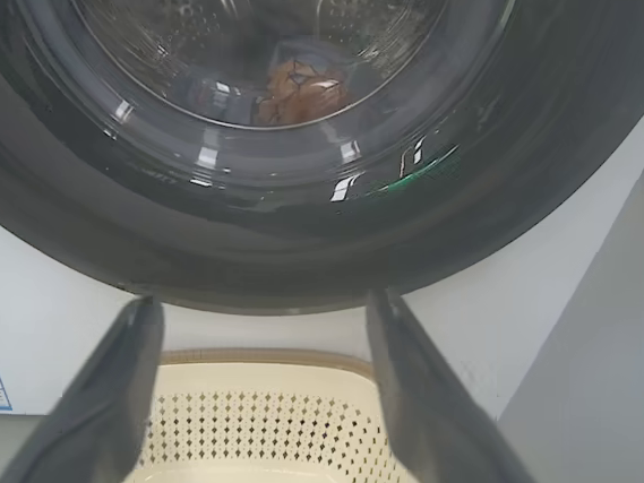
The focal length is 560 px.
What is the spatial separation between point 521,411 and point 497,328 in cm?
19.7

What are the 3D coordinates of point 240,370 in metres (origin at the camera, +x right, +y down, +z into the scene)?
(-0.073, 0.116, 0.501)

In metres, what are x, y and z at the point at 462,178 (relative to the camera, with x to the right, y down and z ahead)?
(0.093, -0.042, 0.378)

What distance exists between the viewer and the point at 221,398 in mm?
516

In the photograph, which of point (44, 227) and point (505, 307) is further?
point (505, 307)

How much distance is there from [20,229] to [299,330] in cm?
24.4

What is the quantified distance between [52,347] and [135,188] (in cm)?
20.4

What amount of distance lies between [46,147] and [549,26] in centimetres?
31.2

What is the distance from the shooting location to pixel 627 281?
912 millimetres

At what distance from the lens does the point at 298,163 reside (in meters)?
0.393

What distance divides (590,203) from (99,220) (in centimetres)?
36.7

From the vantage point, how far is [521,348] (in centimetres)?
54.5

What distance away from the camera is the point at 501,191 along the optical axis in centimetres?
37.8

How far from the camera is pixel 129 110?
365 millimetres

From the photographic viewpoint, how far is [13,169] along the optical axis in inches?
13.26

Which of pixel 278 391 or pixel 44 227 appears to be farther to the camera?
pixel 278 391

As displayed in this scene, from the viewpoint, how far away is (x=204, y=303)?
1.364 ft

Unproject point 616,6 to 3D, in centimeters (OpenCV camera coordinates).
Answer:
(16.2, -12.9, 30.8)

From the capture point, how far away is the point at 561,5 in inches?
12.30

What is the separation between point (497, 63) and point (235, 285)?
228 mm

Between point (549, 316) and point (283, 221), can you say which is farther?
point (549, 316)
